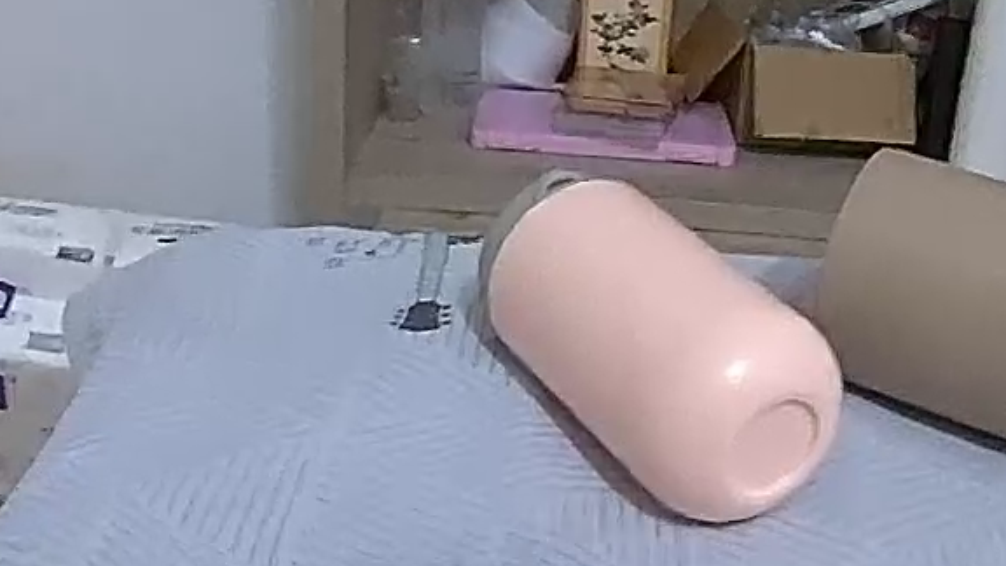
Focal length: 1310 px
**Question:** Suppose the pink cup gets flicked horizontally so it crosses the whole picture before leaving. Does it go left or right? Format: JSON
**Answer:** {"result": "left"}

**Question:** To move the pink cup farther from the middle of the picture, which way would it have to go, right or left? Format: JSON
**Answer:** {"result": "right"}

